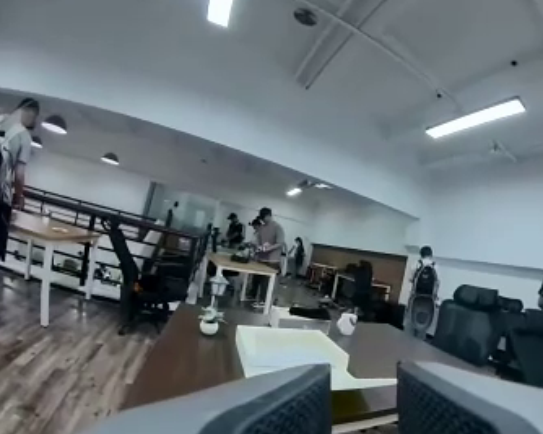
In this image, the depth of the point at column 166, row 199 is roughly 17.9 ft.
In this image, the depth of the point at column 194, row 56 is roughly 10.2 ft.
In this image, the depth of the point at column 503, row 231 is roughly 7.4 ft.
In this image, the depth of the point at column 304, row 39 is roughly 9.0 ft.
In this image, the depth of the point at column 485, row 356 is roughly 3.2 ft.
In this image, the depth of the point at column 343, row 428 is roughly 1.4 ft.
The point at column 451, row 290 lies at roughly 9.5 ft from the camera.
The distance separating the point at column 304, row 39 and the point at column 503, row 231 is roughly 11.9 ft.
